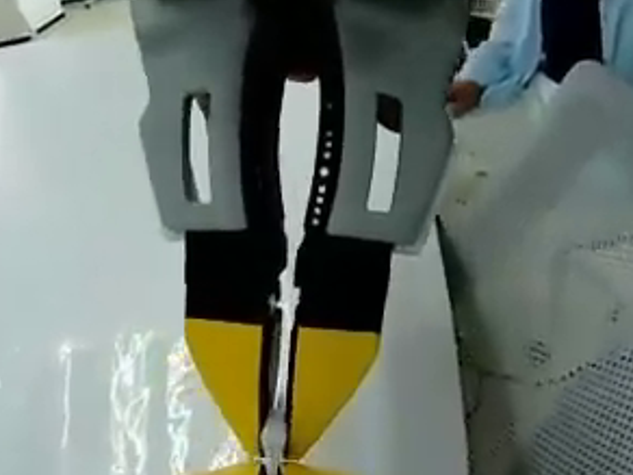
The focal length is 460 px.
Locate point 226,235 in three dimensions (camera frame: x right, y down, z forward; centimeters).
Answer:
(-2.2, -0.1, 11.3)

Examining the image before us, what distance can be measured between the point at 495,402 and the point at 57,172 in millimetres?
410

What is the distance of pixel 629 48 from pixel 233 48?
81.2cm

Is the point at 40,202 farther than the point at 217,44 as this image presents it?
Yes

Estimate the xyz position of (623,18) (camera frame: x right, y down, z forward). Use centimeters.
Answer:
(54.7, -37.9, 60.2)

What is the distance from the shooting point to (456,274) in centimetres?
31.2

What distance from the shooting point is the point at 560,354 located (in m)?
0.216

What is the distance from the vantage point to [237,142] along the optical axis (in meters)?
0.105

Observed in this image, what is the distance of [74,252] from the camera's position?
1.005 feet

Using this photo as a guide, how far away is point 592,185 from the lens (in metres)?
0.231

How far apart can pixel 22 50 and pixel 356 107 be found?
0.911 m

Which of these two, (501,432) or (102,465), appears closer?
(102,465)

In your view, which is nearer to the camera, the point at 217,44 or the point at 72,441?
the point at 217,44

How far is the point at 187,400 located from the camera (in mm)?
227

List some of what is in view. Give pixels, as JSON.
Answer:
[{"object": "clear plastic zip bag", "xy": [113, 391]}]

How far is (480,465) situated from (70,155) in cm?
43.7

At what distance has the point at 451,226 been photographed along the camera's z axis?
13.19 inches

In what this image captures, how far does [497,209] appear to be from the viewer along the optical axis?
0.297 meters
